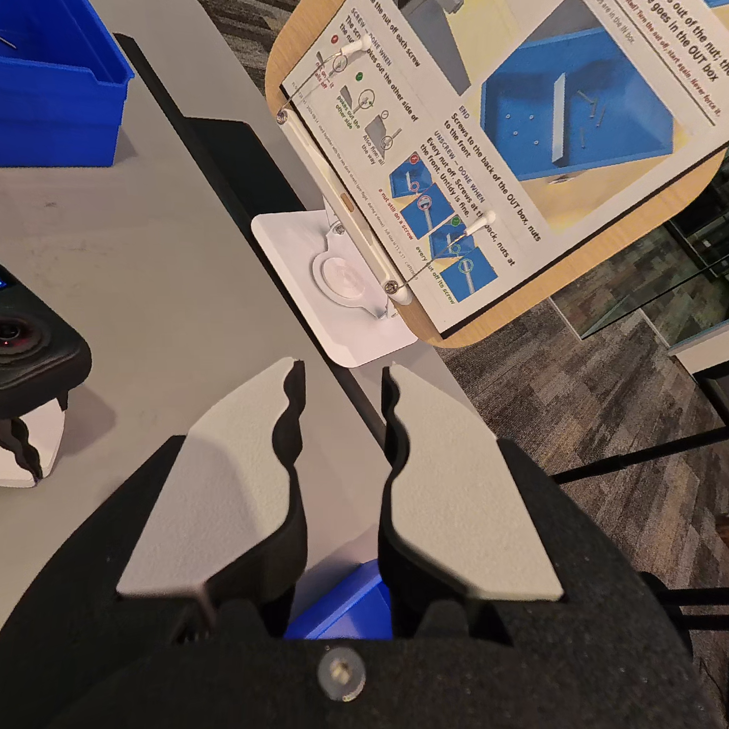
Which of the two, the white stand at (332, 330) or the picture board at (537, 105), is further from the camera? Tell me briefly.
The white stand, by depth.
Judging by depth only, is the surface at (523, 200) nearer to the viewer than the surface at (138, 61)?
Yep.
Which one is farther, camera-wise: the surface at (413, 191) or the surface at (532, 509)? Answer in a sentence.
The farther one is the surface at (413, 191).
Need depth of the blue bin at (25, 96) from the camera. Give it in cm. Tell me briefly.
Somewhere near 32.1cm.
Please estimate how far the picture board at (537, 105) lies from the white stand at (332, 330). Give it in cm. Answer in a sentence.
That's roughly 27.4cm.
Which is further off, the surface at (224, 96) or the surface at (339, 141)? Answer in a sentence.
The surface at (224, 96), it's more distant.
